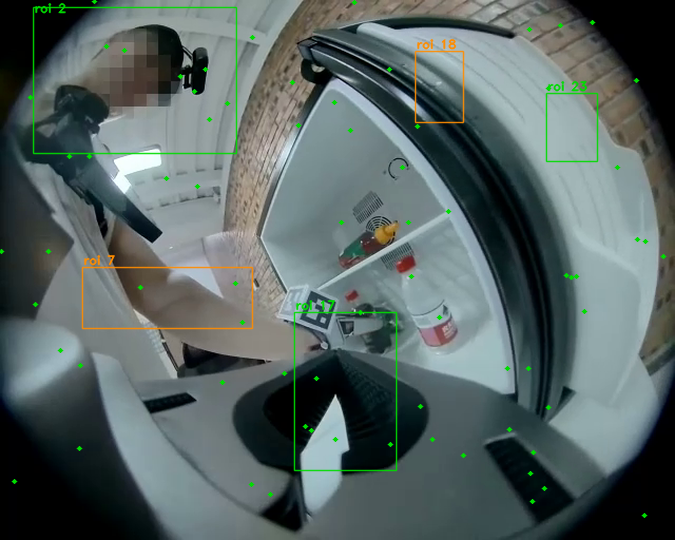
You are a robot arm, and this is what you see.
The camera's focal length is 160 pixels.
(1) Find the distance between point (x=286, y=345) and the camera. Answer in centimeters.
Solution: 23.3
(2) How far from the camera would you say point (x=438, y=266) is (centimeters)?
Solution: 31.1
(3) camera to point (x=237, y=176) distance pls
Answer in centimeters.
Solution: 118.9
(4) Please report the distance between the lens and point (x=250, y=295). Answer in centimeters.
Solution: 204.6
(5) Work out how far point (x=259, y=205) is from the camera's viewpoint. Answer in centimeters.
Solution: 104.4
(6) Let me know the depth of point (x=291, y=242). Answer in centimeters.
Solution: 43.4
